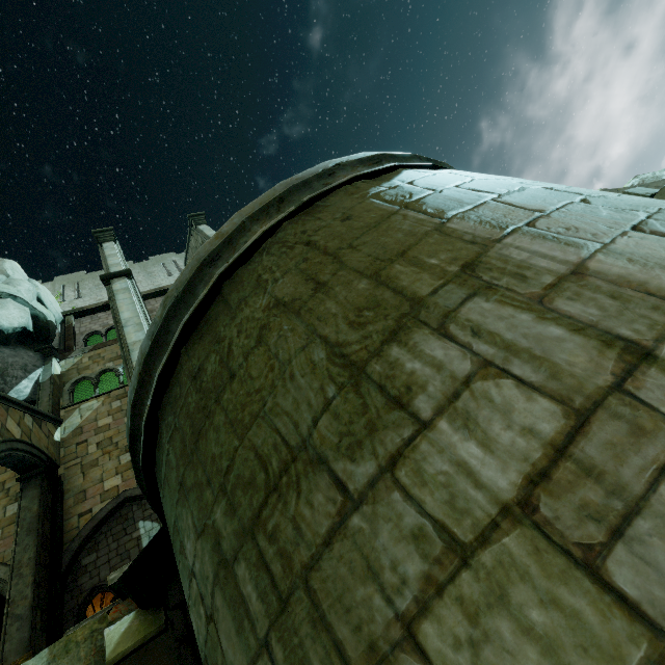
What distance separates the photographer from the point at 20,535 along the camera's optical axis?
8625 millimetres

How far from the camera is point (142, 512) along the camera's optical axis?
10102 mm

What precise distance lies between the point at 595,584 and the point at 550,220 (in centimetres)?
164

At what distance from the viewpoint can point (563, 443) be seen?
1044 mm

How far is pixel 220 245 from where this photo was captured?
2727 millimetres

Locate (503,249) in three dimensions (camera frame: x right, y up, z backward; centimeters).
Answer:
(86, 42, -167)

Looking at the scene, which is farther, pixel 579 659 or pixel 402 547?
pixel 402 547

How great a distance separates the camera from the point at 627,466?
0.95m

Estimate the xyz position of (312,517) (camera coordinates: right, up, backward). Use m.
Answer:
(-0.09, -0.78, -1.40)

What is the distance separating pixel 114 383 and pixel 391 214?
20.8 m

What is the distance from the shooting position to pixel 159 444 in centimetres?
287

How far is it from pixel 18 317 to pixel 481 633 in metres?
20.6

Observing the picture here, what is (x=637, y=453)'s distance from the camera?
96 cm

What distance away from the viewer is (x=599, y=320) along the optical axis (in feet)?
4.06

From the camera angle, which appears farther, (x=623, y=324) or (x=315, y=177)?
(x=315, y=177)

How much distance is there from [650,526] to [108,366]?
1891cm

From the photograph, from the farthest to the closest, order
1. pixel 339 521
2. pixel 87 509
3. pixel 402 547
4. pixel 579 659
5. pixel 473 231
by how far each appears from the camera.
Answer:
pixel 87 509 → pixel 473 231 → pixel 339 521 → pixel 402 547 → pixel 579 659

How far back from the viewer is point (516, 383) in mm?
1208

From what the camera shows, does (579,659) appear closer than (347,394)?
Yes

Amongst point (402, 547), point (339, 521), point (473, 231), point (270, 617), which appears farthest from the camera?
point (473, 231)

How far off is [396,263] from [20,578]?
11542mm

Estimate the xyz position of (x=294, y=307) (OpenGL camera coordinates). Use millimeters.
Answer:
(-233, 156, -2041)

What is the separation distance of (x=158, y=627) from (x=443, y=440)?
4.34m
